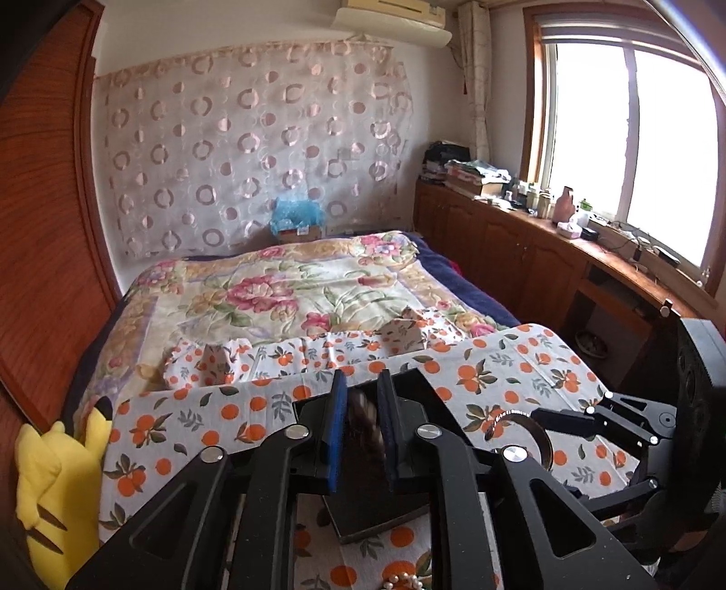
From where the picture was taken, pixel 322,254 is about 128.4 cm away.
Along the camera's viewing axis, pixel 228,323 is 84.7 cm out.
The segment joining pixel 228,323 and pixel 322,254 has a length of 59.1 cm.
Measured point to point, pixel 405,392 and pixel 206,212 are 192.9 cm apart.
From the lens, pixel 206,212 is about 163.9 cm away.
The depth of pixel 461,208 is 170.7 cm.
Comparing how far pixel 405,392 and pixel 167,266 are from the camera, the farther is pixel 167,266.
